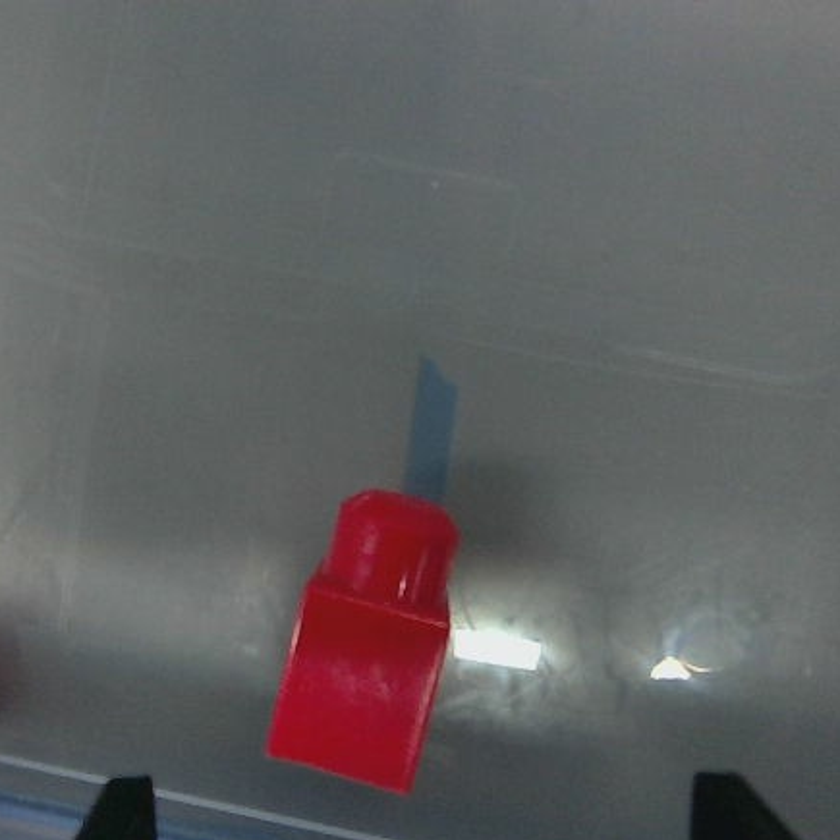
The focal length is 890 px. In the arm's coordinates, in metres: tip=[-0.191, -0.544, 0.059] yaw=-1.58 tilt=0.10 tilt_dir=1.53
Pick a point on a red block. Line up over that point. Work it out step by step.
Red block: pixel (356, 700)
Where the gripper would land: (430, 736)
Offset right in the image ≈ -0.015 m
Offset up in the image ≈ 0.008 m
Image right, in the arm's axes = (cos(yaw), sin(yaw)) = (cos(-1.58), sin(-1.58)) = (-0.009, -1.000)
Image up, in the arm's axes = (-sin(yaw), cos(yaw)) = (1.000, -0.009)
Move = offset right * image right + offset up * image up = -0.015 * (-0.009, -1.000) + 0.008 * (1.000, -0.009) = (0.008, 0.015) m
New position = tip + move = (-0.191, -0.544) + (0.008, 0.015) = (-0.183, -0.529) m
Length of the move = sqrt(0.008^2 + 0.015^2) = 0.017 m
Lined up before moving (within 0.02 m)? 0.017 < 0.02, so yes
